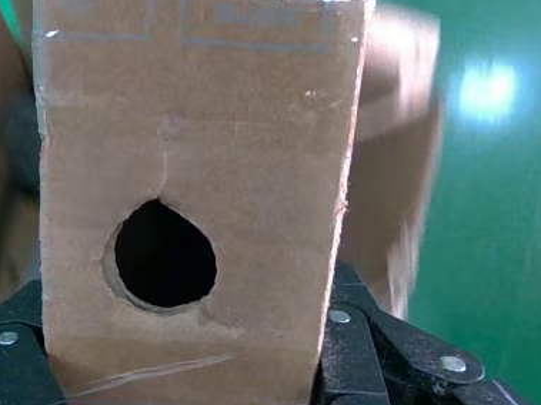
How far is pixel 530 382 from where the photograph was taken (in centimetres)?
61.5

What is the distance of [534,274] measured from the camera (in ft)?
2.02

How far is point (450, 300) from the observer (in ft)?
1.94

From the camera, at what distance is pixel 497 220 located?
60.4 centimetres

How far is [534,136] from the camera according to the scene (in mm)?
614

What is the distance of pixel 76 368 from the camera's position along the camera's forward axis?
10.4cm
